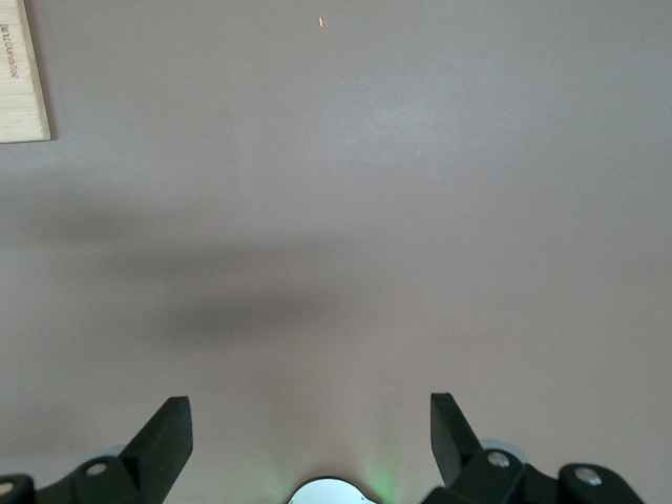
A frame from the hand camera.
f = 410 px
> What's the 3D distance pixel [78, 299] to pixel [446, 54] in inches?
about 27.0 inches
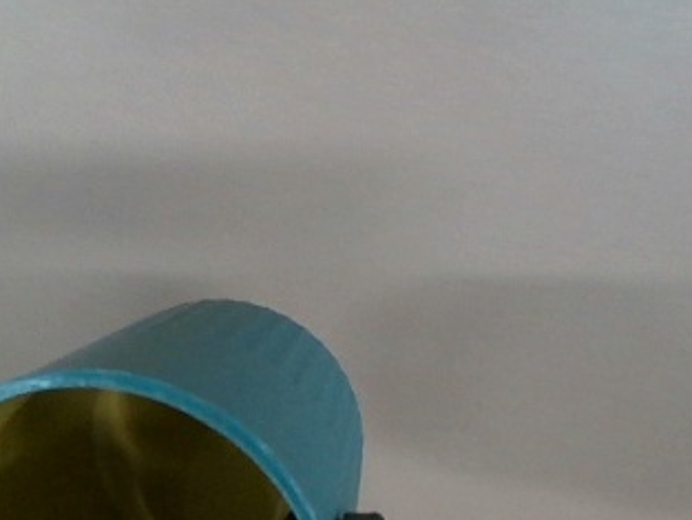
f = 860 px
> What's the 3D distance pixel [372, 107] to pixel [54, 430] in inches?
about 6.3 inches
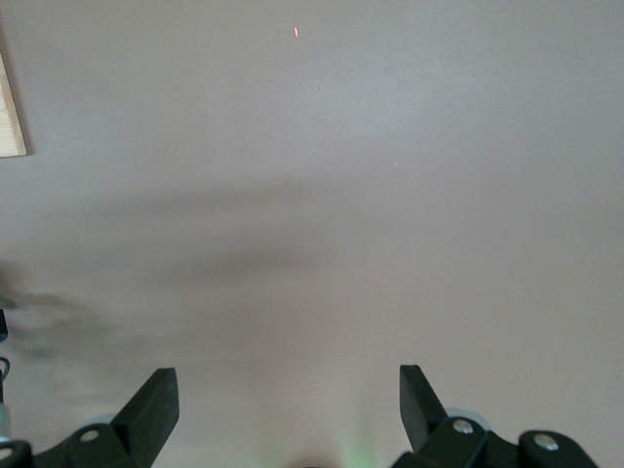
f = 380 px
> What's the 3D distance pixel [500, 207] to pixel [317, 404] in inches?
about 17.7 inches
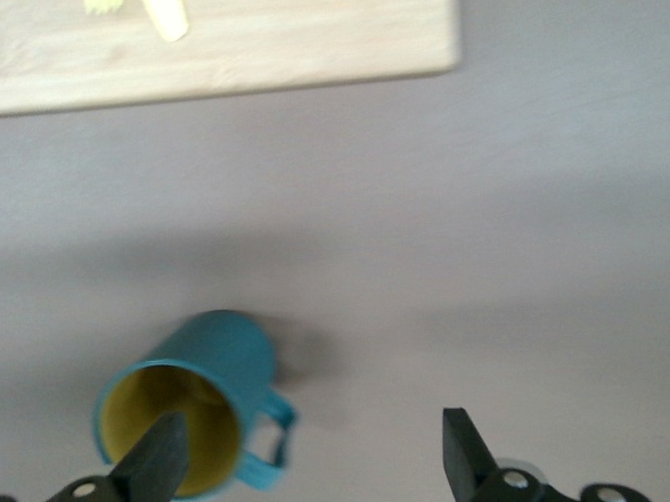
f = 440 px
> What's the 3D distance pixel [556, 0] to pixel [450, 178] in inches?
about 4.9 inches
